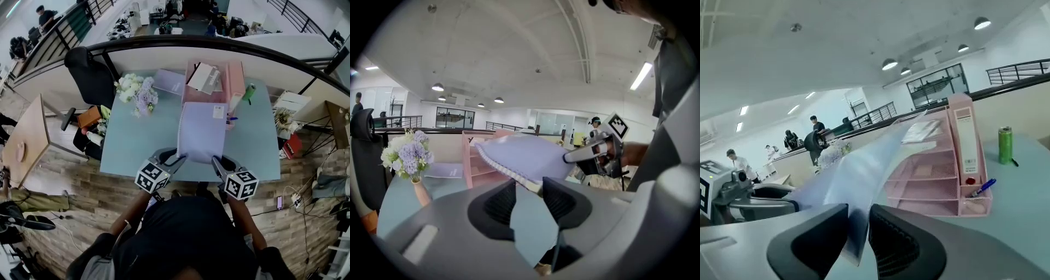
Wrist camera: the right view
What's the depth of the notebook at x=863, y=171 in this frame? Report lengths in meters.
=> 0.119 m.
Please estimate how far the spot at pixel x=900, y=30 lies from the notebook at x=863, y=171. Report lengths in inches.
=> 203.3 in.
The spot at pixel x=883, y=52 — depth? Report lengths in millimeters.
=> 4530 mm.
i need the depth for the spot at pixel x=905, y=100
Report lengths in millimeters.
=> 6626 mm.
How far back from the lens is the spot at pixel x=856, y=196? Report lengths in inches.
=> 4.4 in.
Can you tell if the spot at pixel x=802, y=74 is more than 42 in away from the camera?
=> Yep.
